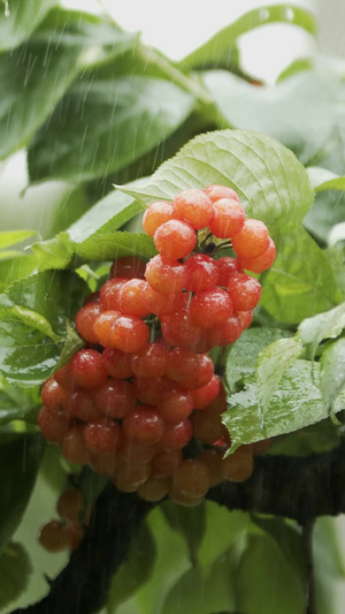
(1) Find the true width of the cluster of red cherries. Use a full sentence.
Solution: The width across the cluster of red cherries works out to 8.1cm.
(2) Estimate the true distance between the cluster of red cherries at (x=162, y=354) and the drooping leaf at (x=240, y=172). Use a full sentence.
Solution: distance from the cluster of red cherries at (x=162, y=354) to the drooping leaf at (x=240, y=172) is roughly 7.3cm
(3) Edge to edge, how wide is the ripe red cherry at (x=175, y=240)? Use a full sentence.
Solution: A gripper closing on the ripe red cherry at (x=175, y=240) needs an opening of about 1.4cm.
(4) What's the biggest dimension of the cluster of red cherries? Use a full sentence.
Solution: Physically, the cluster of red cherries is about 11.7cm in length.
